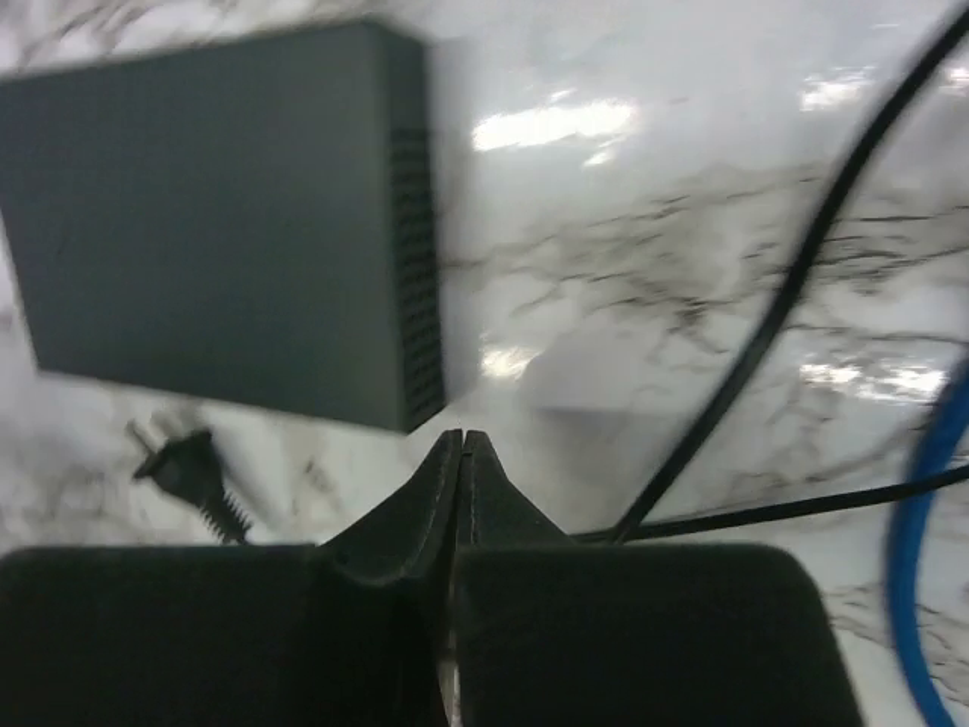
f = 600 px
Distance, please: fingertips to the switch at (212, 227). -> 91 millimetres
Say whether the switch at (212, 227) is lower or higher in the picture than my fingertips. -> higher
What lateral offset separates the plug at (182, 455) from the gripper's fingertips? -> 103 millimetres to the left
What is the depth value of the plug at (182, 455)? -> 212 millimetres
